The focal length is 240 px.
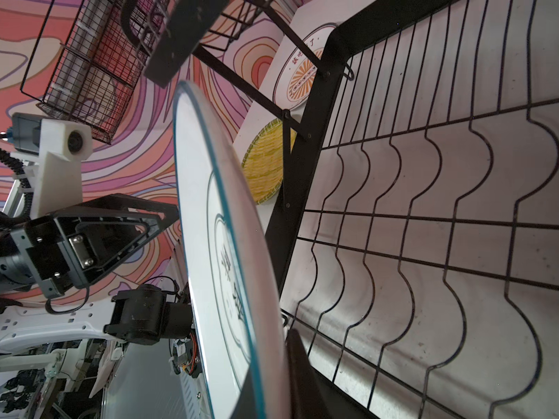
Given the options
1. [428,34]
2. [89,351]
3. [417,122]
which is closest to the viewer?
[417,122]

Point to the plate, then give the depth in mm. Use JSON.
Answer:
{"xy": [215, 236], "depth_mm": 162}

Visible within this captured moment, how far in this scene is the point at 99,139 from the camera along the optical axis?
557mm

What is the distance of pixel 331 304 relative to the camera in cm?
26.7

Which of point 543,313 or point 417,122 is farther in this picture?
point 417,122

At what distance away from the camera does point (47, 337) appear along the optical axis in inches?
14.75

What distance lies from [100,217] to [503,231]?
323mm

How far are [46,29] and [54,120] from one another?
0.47 m

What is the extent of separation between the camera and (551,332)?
0.15m

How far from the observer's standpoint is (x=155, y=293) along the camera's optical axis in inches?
17.16

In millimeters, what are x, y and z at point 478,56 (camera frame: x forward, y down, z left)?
(227, -136, -189)

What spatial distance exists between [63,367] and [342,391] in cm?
136.0

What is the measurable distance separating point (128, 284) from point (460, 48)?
0.88 meters

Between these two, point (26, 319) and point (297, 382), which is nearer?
point (297, 382)

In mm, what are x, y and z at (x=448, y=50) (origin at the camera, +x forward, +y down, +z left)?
(251, -157, -178)

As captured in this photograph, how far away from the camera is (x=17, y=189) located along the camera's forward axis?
19.82 inches

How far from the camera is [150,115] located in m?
0.61

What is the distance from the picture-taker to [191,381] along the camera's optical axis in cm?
42.9
